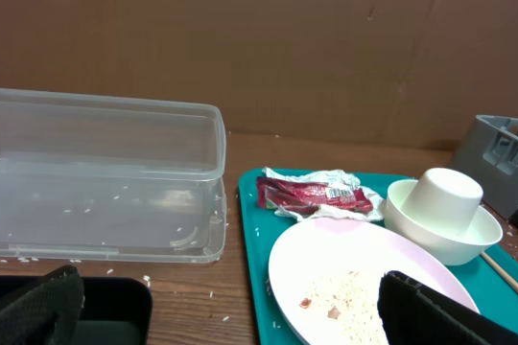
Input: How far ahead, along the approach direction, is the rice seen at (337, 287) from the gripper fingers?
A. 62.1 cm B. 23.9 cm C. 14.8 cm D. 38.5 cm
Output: C. 14.8 cm
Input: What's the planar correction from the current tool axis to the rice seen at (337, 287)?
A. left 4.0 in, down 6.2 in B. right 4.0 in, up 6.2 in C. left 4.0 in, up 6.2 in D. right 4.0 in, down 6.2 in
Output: D. right 4.0 in, down 6.2 in
